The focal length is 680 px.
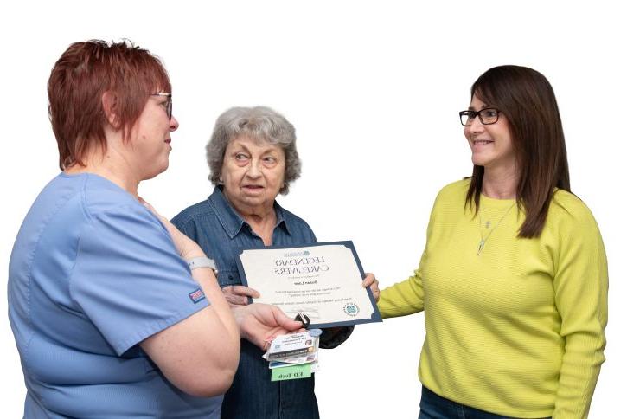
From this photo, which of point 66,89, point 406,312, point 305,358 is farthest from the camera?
point 406,312

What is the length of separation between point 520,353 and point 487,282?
315 mm

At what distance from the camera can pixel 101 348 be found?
198 cm

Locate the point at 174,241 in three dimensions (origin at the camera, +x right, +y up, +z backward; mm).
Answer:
(-447, -101, -2166)

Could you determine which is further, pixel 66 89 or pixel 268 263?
pixel 268 263

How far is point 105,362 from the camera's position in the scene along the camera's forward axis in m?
1.98

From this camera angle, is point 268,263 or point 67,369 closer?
point 67,369

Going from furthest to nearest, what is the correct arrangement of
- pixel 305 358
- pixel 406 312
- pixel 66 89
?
1. pixel 406 312
2. pixel 305 358
3. pixel 66 89

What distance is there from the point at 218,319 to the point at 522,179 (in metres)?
1.47

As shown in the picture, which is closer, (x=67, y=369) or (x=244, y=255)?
(x=67, y=369)

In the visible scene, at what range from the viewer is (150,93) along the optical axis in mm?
2020

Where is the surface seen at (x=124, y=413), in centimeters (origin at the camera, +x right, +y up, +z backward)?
(-56, -60, -200)

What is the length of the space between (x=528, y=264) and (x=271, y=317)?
40.0 inches

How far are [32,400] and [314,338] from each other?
1008 millimetres

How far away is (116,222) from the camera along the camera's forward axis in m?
1.87

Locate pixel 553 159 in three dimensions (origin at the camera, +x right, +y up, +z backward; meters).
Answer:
(0.97, 0.20, -2.74)

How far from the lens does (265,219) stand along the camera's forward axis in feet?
10.3

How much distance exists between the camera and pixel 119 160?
79.3 inches

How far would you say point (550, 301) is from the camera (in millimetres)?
2633

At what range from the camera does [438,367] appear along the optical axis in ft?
9.43

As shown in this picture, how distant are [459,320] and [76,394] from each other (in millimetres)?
1513

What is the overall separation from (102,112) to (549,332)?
6.06 feet

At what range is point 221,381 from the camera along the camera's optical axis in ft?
6.37
